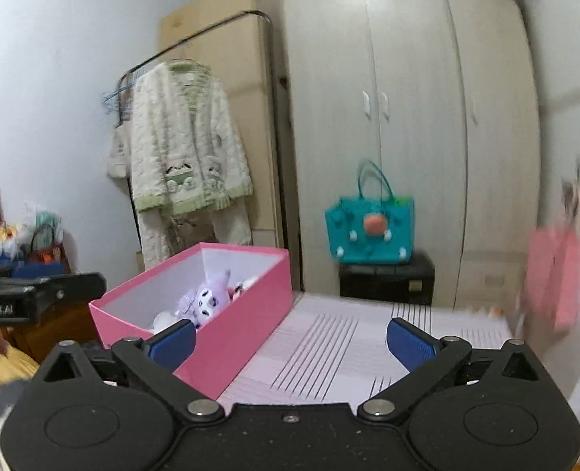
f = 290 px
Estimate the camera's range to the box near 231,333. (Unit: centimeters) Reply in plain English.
Estimated at 35.0 centimetres.
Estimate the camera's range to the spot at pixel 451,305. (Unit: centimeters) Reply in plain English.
Estimated at 115.2 centimetres.
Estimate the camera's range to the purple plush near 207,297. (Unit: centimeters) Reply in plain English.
Estimated at 45.0 centimetres.
